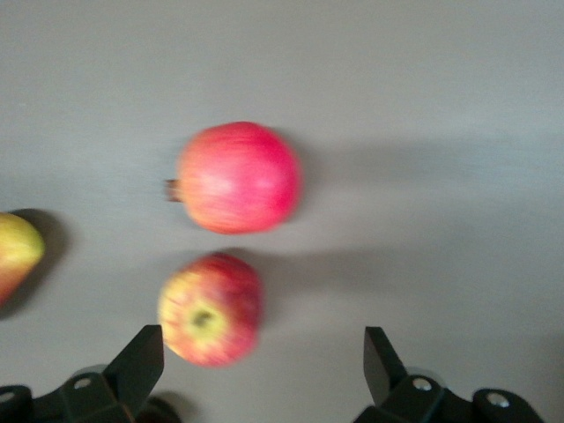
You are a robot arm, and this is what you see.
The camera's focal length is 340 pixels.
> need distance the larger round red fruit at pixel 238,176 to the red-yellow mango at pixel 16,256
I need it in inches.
I get 6.8 inches.
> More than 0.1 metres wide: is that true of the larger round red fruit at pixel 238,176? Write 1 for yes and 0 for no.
0
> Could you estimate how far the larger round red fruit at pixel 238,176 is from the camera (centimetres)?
Around 19.0 centimetres.
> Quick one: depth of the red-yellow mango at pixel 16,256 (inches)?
9.2 inches or so.
